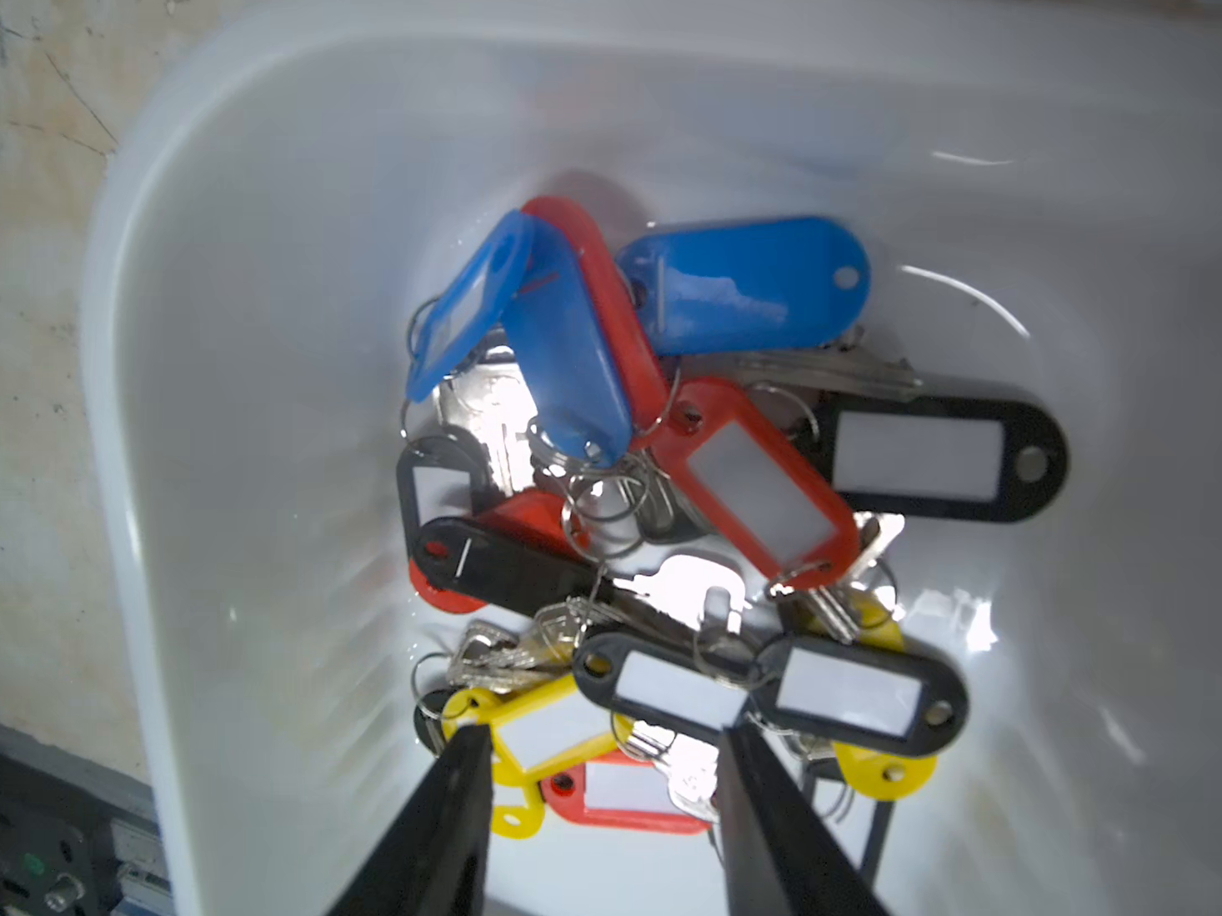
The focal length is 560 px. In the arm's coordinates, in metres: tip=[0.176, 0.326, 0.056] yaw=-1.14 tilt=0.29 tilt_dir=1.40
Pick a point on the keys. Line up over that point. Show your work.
Keys: at (630, 468)
Spot straight below the gripper: (622, 626)
Error right in the picture ≈ 0.001 m
Error up in the picture ≈ 0.037 m
Picture right, in the arm's axes = (cos(yaw), sin(yaw)) = (cos(-1.14), sin(-1.14)) = (0.418, -0.909)
Picture up, in the arm's axes = (-sin(yaw), cos(yaw)) = (0.909, 0.418)
Move = error right * picture right + error up * picture up = 0.001 * (0.418, -0.909) + 0.037 * (0.909, 0.418) = (0.034, 0.015) m
Target = tip + move = (0.176, 0.326) + (0.034, 0.015) = (0.210, 0.341) m
Distance to move = sqrt(0.034^2 + 0.015^2) = 0.037 m
Lined up before moving (within 0.02 m)? 0.037 >= 0.02, so no
